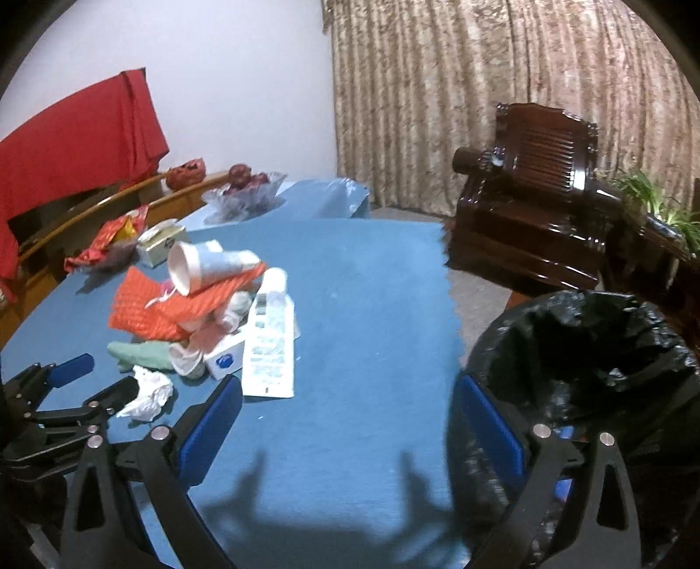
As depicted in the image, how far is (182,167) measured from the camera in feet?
3.81

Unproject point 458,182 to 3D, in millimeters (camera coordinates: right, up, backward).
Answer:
(858, 915, -1871)

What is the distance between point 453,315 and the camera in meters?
0.29

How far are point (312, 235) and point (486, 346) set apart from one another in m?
0.38

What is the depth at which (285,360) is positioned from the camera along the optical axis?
234 millimetres

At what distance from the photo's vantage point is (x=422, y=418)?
0.19 m

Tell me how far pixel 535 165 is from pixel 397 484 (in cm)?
179.9

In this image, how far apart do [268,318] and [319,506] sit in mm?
177

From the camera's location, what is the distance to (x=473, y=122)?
151.7cm

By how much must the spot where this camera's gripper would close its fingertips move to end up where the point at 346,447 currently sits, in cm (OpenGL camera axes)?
(-0.4, -7.4, -4.8)

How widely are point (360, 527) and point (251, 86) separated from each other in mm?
2332

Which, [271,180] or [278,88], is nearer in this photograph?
[271,180]

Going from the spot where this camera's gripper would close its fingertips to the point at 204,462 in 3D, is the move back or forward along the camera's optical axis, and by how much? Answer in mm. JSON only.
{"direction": "back", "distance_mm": 63}

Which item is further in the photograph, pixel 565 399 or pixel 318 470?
pixel 565 399

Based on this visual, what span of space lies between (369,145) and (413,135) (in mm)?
458

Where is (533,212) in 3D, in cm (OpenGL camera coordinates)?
(95.5, 44.8, -110.7)

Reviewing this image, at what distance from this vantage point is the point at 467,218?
1.16 m

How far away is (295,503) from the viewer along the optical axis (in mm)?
141

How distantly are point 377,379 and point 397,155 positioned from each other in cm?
227.0

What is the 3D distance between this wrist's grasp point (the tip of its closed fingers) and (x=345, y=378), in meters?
0.11

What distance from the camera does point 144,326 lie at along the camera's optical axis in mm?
240

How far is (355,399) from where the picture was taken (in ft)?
0.70

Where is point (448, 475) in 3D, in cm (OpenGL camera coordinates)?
(6.9, -12.3, -14.9)

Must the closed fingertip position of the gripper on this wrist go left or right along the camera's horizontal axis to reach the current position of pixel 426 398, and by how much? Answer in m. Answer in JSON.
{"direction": "right", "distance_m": 0.063}

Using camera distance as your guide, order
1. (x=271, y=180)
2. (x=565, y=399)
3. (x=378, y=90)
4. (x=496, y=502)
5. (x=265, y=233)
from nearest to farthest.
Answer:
(x=496, y=502) < (x=565, y=399) < (x=265, y=233) < (x=271, y=180) < (x=378, y=90)

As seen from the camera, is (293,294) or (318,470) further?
(293,294)

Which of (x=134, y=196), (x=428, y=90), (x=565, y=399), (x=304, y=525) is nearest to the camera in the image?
(x=304, y=525)
